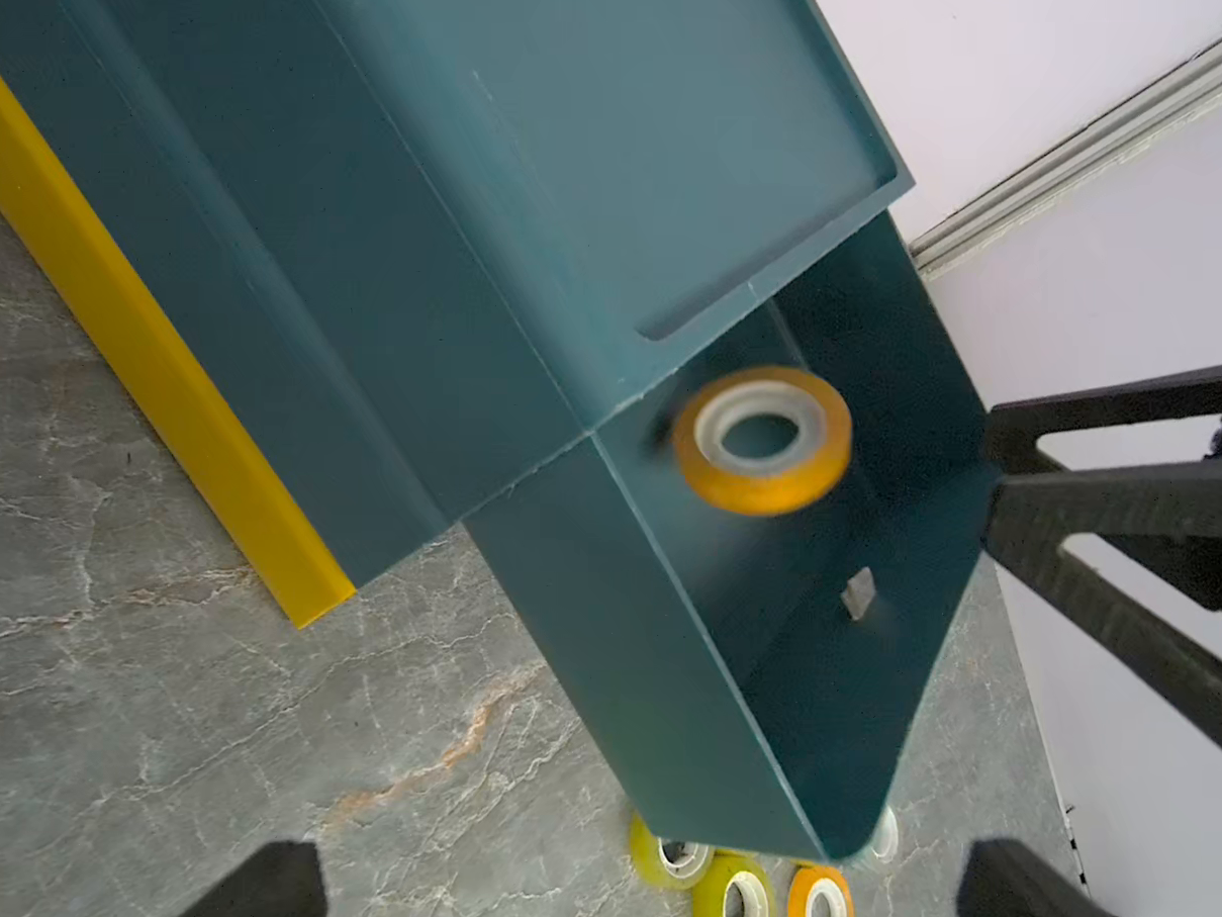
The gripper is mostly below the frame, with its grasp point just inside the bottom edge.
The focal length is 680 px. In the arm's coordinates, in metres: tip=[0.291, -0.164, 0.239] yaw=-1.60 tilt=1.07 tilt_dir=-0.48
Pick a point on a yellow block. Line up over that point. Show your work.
Yellow block: pixel (24, 177)
Where the gripper would land: (256, 853)
Error right in the image ≈ -0.122 m
Error up in the image ≈ 0.187 m
Image right, in the arm's axes = (cos(yaw), sin(yaw)) = (cos(-1.60), sin(-1.60)) = (-0.029, -1.000)
Image up, in the arm's axes = (-sin(yaw), cos(yaw)) = (1.000, -0.029)
Move = error right × image right + error up × image up = -0.122 × (-0.029, -1.000) + 0.187 × (1.000, -0.029) = (0.191, 0.117) m
Goal = tip + move = (0.291, -0.164) + (0.191, 0.117) = (0.482, -0.047) m
Length of the move = √(0.191² + 0.117²) = 0.224 m
Lined up to begin with (within 0.02 m)? 0.224 ≥ 0.02, so no
